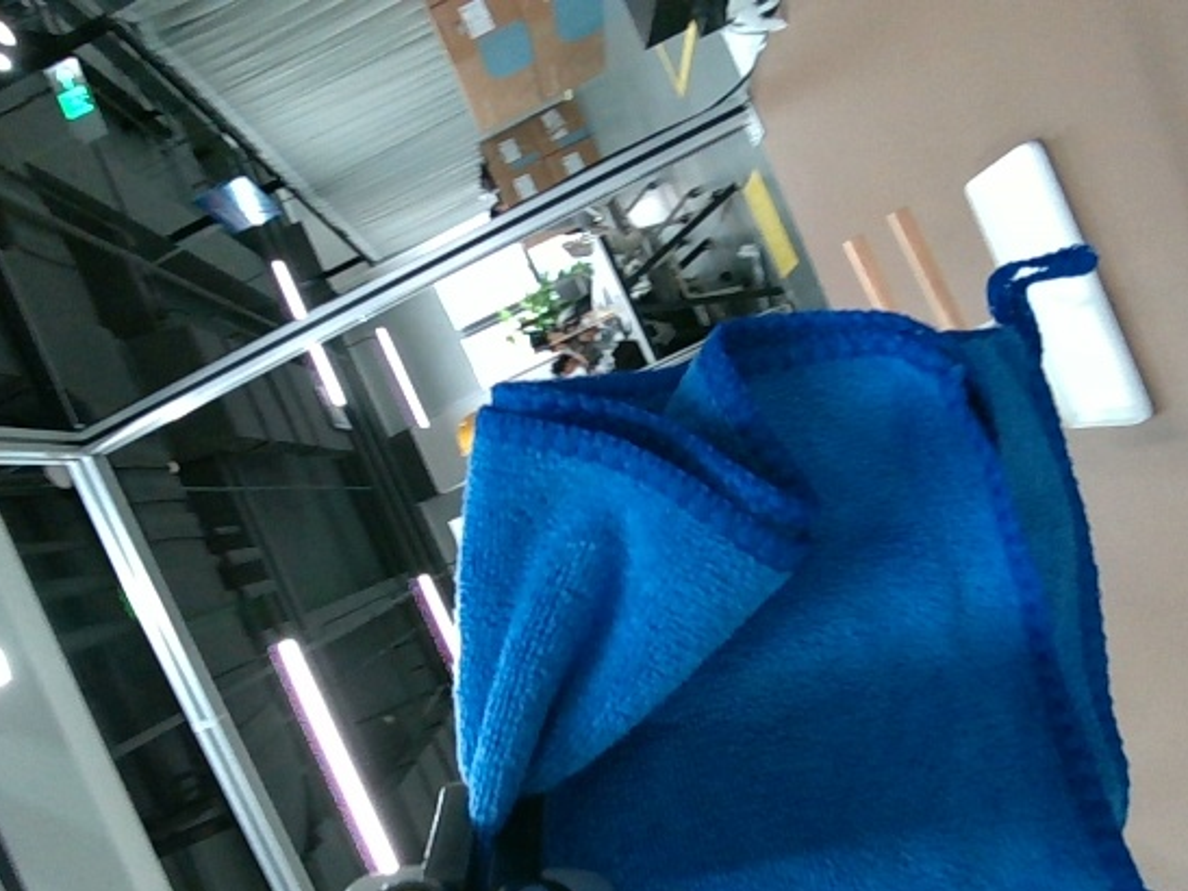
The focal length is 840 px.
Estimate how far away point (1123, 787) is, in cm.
15.0
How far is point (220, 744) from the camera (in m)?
1.296
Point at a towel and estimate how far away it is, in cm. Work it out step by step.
Pixel: (782, 629)
Edges: (458, 732), (1102, 648)
Span in the image = sqrt((1102 - 458)^2 + (732 - 648)^2) = 649 px
Actual span ≈ 12.0 cm
Depth = focal length * actual span / span in the image = 840 * 12.0 / 649 = 15.5 cm
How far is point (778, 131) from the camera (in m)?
1.089
